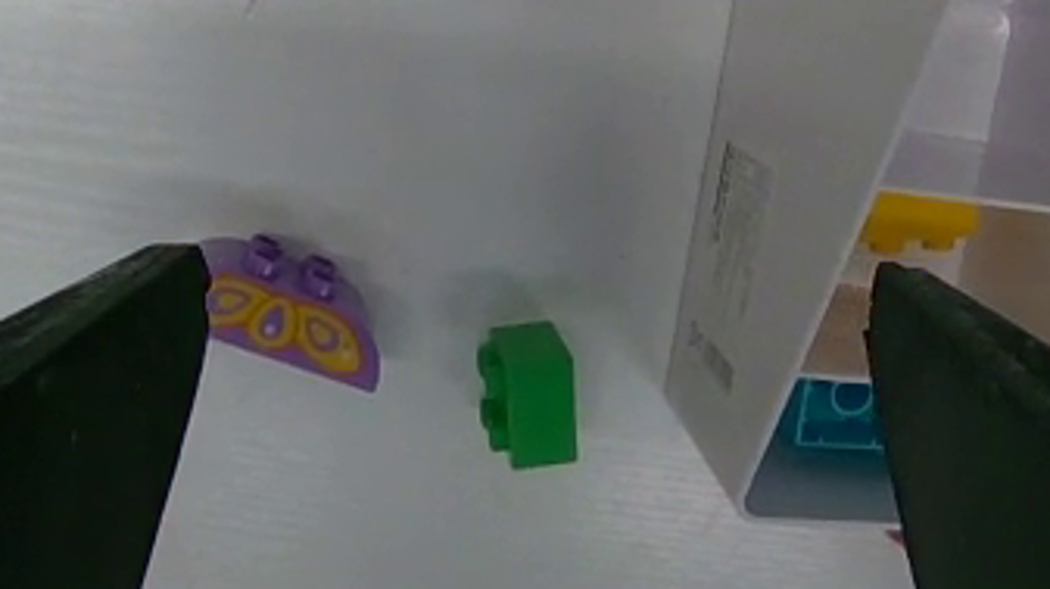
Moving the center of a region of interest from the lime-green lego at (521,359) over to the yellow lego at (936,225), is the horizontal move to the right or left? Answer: Right.
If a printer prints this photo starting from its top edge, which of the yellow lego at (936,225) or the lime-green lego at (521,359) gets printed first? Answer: The yellow lego.
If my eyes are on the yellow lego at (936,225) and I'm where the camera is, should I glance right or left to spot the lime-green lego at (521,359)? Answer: Left.
